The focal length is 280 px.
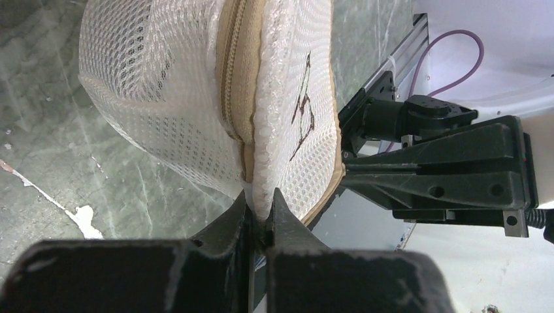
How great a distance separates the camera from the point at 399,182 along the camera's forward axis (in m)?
0.200

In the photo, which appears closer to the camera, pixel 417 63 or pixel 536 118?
pixel 536 118

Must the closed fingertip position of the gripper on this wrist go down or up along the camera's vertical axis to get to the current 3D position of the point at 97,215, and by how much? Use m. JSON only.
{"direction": "down", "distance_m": 0.026}

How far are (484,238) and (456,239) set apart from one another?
6.9cm

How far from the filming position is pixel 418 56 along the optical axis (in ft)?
1.908

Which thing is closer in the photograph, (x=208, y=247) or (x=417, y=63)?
(x=208, y=247)

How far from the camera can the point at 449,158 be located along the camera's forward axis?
189mm

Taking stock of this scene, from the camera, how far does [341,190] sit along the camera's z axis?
462mm

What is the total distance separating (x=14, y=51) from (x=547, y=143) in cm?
32.4

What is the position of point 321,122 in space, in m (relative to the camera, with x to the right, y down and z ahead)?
(0.028, -0.022, 0.177)

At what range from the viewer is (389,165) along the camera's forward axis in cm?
20.5

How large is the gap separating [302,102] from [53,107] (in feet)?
0.527

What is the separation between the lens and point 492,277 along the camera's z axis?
72.5 cm

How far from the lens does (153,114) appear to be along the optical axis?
12.5cm

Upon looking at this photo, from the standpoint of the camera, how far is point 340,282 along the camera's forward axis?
32 mm

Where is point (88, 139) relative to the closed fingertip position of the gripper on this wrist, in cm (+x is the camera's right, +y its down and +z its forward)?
(-12.7, -3.1, 4.8)

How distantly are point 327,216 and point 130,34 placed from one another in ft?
1.272

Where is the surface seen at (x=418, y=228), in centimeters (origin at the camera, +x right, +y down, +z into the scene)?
(42.8, 21.2, 84.4)

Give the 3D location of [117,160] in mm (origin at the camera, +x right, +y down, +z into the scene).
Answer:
(-121, 2, 215)

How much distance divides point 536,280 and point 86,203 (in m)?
0.961

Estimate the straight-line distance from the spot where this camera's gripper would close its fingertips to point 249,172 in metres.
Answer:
0.044

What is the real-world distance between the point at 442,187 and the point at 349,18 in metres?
0.292

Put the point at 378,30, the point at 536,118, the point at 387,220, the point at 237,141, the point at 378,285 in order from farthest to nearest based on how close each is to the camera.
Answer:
the point at 387,220, the point at 378,30, the point at 536,118, the point at 237,141, the point at 378,285

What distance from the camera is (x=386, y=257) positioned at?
3.3cm

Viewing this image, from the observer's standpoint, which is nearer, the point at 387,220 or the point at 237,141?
the point at 237,141

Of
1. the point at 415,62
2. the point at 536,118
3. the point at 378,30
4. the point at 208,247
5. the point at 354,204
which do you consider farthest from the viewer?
the point at 415,62

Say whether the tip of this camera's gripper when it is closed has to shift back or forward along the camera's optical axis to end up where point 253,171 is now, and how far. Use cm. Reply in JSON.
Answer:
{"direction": "back", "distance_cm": 4.2}
